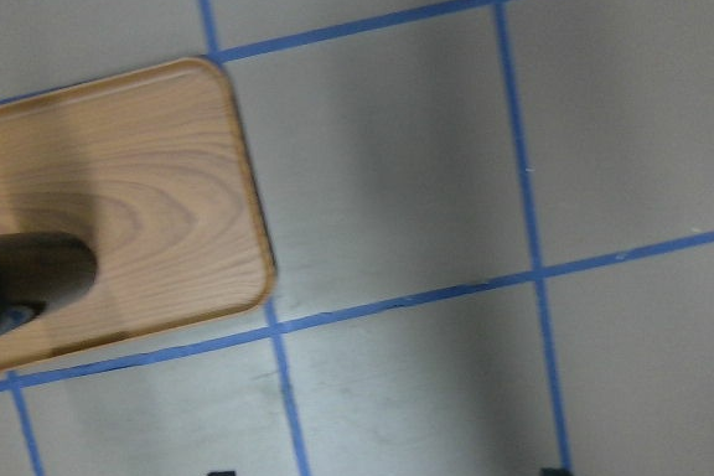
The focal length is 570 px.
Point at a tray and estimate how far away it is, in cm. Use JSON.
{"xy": [125, 196], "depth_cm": 50.5}
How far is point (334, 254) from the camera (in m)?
0.515
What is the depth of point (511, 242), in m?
0.517
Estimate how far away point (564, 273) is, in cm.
52.1
